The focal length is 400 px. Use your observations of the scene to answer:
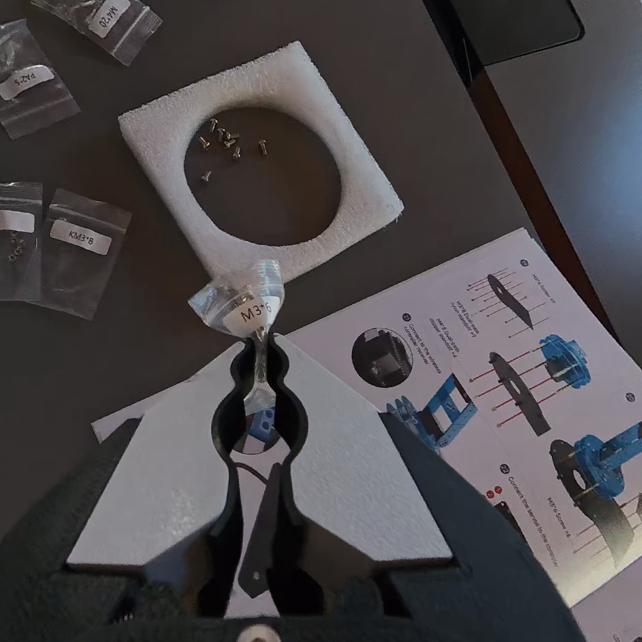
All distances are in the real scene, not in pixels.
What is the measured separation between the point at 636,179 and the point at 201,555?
377 millimetres

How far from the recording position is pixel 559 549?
0.208m

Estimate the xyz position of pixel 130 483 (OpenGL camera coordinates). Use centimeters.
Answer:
(-3.8, -3.2, -7.0)

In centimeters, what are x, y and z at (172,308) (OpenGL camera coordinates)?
(-8.0, 0.5, -20.4)

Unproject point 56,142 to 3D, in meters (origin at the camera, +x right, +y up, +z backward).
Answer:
(-0.144, 0.094, -0.210)

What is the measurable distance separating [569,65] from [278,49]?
210 millimetres

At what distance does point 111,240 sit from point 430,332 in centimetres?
18.4

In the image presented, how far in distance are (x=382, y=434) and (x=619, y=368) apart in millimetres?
225

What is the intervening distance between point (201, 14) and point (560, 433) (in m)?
0.319

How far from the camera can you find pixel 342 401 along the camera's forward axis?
0.329 feet

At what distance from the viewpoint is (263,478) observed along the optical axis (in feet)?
0.617

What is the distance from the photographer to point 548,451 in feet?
0.733

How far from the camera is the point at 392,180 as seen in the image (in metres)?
0.267

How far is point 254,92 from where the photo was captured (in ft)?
0.793

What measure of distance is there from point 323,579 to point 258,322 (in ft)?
0.265

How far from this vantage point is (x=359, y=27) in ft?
0.954

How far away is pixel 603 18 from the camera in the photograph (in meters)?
0.358

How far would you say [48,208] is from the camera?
0.198m
